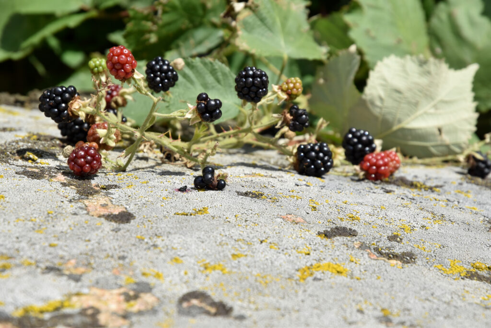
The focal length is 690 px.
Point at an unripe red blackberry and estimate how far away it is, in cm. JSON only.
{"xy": [380, 164], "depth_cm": 31.6}
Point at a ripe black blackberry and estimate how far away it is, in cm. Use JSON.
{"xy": [313, 159], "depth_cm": 30.7}
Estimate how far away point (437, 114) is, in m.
0.354
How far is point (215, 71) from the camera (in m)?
0.321
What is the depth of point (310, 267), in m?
0.224
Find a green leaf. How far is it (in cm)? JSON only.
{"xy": [418, 105], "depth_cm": 35.0}
